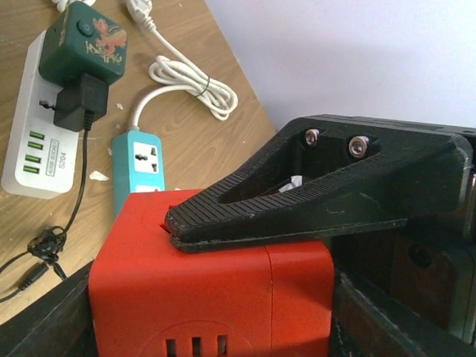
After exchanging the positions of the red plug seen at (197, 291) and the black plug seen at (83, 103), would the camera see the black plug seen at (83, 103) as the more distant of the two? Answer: no
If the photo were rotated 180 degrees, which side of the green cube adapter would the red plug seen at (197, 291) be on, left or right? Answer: left
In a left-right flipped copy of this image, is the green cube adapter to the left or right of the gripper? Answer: right
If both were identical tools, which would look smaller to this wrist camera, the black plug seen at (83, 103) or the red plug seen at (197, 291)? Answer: the black plug
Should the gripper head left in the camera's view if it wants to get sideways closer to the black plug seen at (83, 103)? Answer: yes
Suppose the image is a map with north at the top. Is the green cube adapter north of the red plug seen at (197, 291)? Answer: yes
